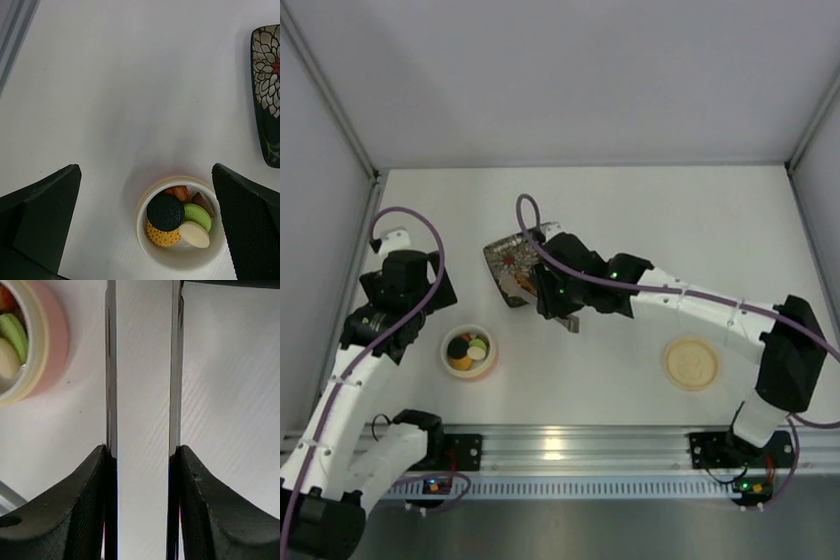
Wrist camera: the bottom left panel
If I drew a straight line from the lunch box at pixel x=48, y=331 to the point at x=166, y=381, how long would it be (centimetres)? 10.3 cm.
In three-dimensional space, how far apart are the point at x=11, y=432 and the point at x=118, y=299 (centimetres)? 16.8 cm.
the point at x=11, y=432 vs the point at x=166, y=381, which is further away The point at x=11, y=432.
